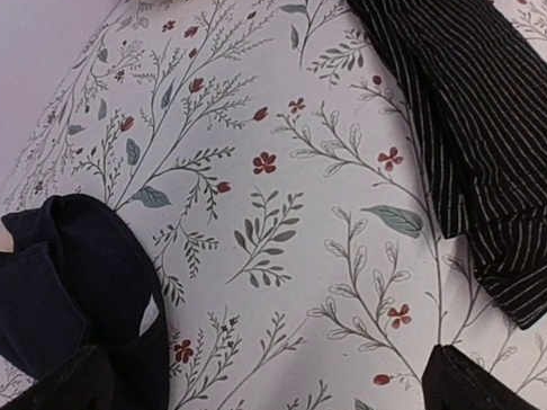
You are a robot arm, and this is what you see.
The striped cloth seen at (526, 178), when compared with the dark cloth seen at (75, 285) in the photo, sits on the right.
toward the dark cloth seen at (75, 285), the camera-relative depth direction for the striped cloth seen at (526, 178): farther
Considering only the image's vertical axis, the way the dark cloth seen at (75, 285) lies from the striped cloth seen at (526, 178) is down.
